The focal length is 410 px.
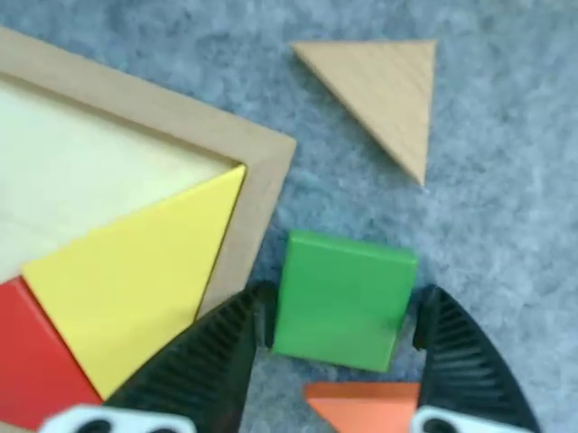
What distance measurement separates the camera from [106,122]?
10.5 cm

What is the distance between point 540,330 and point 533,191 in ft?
0.135

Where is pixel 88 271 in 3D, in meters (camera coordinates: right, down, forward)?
(-0.056, 0.014, 0.108)

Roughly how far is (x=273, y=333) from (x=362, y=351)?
0.082ft

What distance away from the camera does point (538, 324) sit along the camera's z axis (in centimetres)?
11.7

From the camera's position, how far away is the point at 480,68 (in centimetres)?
10.2

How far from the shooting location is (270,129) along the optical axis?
0.331ft

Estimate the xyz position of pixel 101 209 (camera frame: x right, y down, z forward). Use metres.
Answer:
(-0.054, -0.002, 0.112)

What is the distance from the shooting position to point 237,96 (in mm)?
106

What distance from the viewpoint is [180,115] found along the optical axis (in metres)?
0.100

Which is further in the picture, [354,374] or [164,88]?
[354,374]

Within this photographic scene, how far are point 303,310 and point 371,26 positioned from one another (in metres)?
0.075

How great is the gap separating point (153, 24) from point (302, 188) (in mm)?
56

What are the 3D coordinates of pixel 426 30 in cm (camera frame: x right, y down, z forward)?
(3.2, -4.6, 10.1)

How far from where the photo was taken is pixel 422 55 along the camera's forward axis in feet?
0.307

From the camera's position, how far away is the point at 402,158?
99 millimetres

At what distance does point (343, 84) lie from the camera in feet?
0.313

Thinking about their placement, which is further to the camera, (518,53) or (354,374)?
(354,374)

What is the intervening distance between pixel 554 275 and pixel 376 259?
0.171 ft

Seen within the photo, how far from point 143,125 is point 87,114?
16 mm
